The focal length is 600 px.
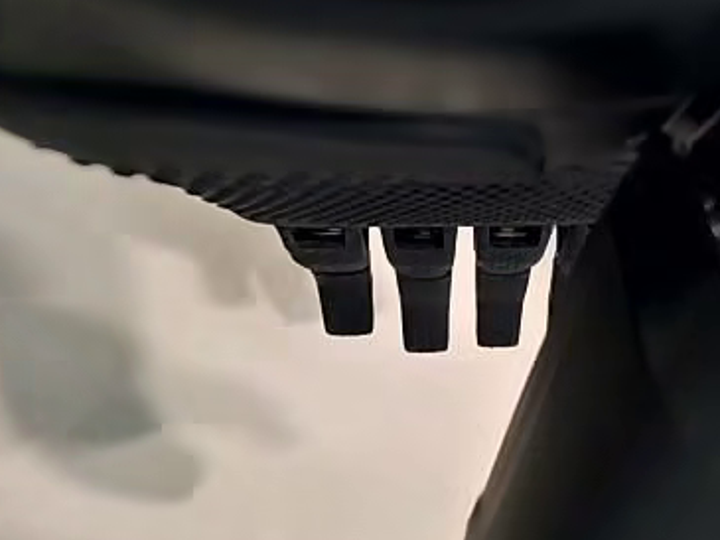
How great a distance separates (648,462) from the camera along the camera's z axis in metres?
0.06

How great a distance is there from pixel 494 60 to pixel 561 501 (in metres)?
0.05

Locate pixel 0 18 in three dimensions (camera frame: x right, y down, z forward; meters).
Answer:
(-0.031, -0.022, 0.060)

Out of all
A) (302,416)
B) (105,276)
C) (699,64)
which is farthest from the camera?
(302,416)

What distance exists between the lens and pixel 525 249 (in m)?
0.12

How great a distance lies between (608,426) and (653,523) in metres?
0.01

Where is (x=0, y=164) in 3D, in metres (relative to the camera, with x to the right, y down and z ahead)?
(-0.081, -0.024, 0.158)

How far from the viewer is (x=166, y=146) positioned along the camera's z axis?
0.07 meters

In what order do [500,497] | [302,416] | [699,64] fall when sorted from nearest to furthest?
[699,64] → [500,497] → [302,416]

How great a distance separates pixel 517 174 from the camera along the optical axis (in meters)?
0.07

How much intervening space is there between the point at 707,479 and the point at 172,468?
0.560 ft

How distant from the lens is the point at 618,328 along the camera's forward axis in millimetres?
59

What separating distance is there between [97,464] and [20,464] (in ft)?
0.06

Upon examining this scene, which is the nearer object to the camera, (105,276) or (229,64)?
(229,64)

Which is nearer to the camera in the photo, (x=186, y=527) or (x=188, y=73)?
(x=188, y=73)

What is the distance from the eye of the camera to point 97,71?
6.2 cm

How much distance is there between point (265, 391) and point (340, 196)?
0.13 meters

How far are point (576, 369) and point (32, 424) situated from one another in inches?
5.97

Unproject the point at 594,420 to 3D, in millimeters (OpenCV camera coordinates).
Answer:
(25, 17, 61)

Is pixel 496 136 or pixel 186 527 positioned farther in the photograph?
pixel 186 527

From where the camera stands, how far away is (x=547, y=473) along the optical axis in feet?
0.22

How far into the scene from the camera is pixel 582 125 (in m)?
0.06

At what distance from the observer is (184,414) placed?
19.2 cm
